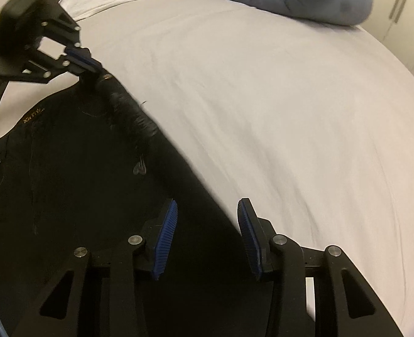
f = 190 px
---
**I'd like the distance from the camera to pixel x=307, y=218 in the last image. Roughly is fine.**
20cm

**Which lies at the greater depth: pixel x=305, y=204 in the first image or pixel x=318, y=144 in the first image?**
pixel x=318, y=144 in the first image

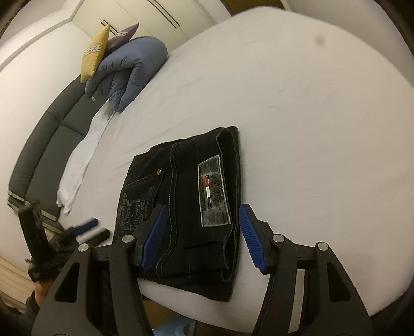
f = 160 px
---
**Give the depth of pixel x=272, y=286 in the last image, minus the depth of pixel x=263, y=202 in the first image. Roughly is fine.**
-16cm

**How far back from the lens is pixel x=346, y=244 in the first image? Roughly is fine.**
18cm

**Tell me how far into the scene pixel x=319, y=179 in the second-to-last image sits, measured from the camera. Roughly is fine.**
22cm

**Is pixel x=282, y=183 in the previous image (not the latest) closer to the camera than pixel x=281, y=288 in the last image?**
nope

